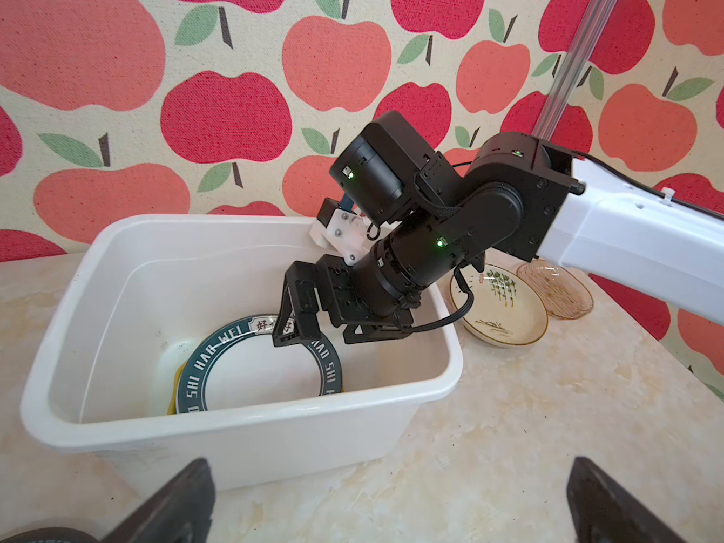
The camera depth at the green-rimmed plate seen at <261, 370> is 457 millimetres.
The camera depth at the point at <205, 53> is 510 millimetres.
The camera depth at the point at <636, 334> is 655 millimetres.
The camera depth at the cream leaf-painted plate seen at <500, 310> is 647 millimetres.
The camera depth at the point at <470, 502> is 415 millimetres.
The camera depth at the point at <518, 363> is 565 millimetres.
Of the point at <119, 246> and the point at <23, 159>, the more distant from the viewpoint is the point at <23, 159>.
